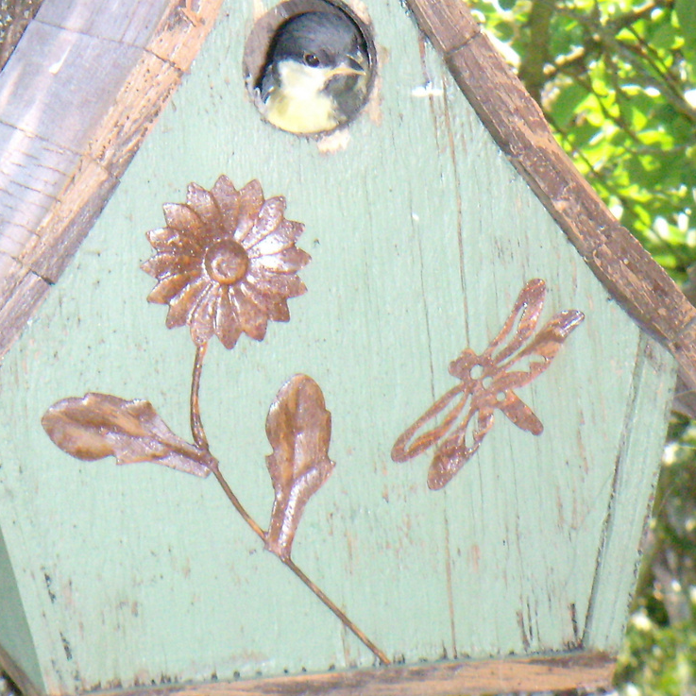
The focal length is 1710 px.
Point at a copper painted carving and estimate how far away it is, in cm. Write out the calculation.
Position in the image: (221, 303)
Edges: (201, 189), (384, 662)
Span in the image = sqrt((384 - 201)^2 + (662 - 189)^2) = 507 px
True span ≈ 14.0 cm
Distance from the camera = focal length * true span / span in the image = 1710 * 14.0 / 507 = 47.2 cm
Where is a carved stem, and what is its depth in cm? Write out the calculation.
Position in the image: (248, 519)
Edges: (194, 359), (384, 663)
Span in the image = sqrt((384 - 194)^2 + (663 - 359)^2) = 358 px
True span ≈ 10.0 cm
Distance from the camera = focal length * true span / span in the image = 1710 * 10.0 / 358 = 47.8 cm
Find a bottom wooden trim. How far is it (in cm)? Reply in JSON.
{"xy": [305, 690], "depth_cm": 49.6}
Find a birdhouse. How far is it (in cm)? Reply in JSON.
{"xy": [267, 310], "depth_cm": 47.5}
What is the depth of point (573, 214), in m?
0.49
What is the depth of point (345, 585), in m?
0.50
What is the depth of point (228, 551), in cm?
48.7
